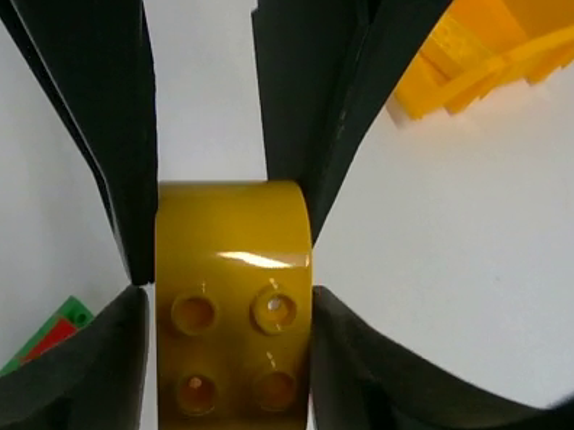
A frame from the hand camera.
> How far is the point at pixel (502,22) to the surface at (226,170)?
29.9 cm
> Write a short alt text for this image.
A yellow studded toy-like brick between black gripper fingers above a pale surface.
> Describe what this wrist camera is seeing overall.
Black gripper fingers reach in from the top and bottom of the view, around a glossy yellow piece with round hollow studs, like a toy building brick. Behind it is a plain pale surface. Part of a ridged yellow-orange object shows at the top right, and something green and red is at the lower left.
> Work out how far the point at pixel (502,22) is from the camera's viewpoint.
53.3 cm
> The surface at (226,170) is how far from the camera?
42.2 cm
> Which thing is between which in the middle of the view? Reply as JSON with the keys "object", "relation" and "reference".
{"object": "yellow studded piece", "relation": "between", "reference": "black gripper fingers"}
